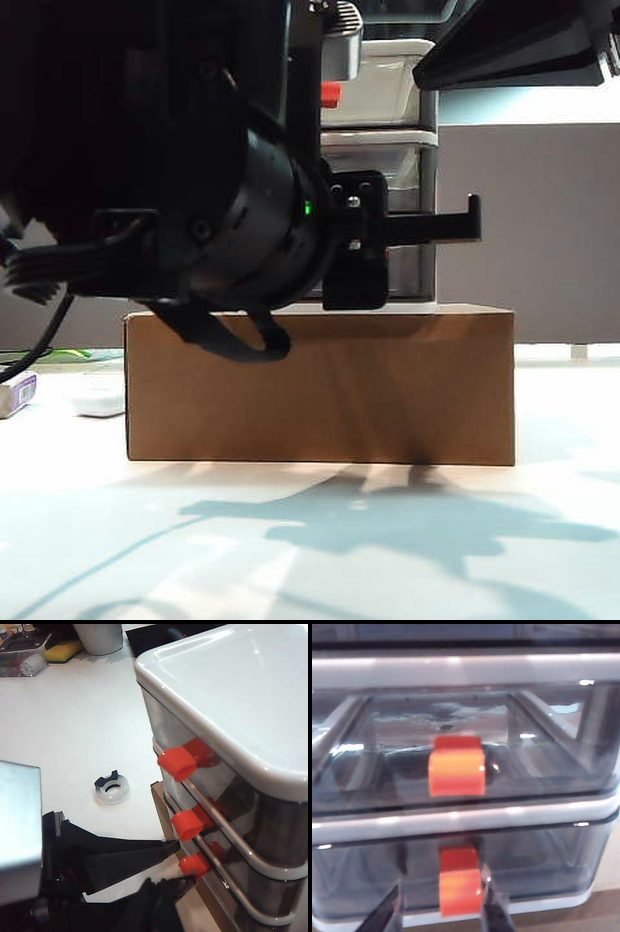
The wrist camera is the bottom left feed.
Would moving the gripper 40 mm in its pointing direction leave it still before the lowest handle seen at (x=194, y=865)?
yes
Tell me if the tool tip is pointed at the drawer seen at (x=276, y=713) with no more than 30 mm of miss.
no
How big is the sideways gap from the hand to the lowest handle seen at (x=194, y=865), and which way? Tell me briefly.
It comes to 15 mm right.
